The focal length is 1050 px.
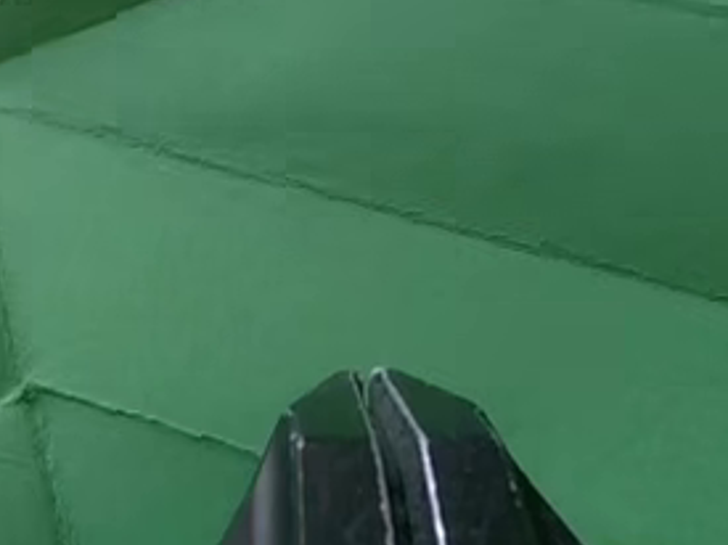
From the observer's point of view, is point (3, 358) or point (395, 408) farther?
point (3, 358)

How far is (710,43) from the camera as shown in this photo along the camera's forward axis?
13.2cm

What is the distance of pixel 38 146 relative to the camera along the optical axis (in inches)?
5.13

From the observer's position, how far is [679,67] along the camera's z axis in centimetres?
13.0

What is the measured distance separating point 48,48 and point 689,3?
0.08 meters

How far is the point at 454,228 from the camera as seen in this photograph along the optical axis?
12.1 cm

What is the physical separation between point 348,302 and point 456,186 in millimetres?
20

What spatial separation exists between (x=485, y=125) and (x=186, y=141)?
0.04 m

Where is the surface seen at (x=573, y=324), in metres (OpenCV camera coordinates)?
(0.022, 0.006, 0.113)

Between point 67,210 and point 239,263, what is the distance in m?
0.02

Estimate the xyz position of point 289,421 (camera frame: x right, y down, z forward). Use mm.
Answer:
(-6, 12, 82)

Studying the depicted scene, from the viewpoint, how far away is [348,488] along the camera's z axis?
7.0 cm

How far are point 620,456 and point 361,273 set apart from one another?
0.03 meters

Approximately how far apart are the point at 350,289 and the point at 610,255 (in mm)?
29

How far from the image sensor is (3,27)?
0.14 meters

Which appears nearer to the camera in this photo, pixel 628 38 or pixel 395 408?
pixel 395 408

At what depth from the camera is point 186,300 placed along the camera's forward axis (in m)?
0.12

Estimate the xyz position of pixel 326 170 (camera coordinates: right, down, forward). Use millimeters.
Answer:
(-5, -12, 126)

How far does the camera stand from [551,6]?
13.8 centimetres

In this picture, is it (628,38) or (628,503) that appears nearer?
(628,503)

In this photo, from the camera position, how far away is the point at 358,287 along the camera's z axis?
0.12 meters
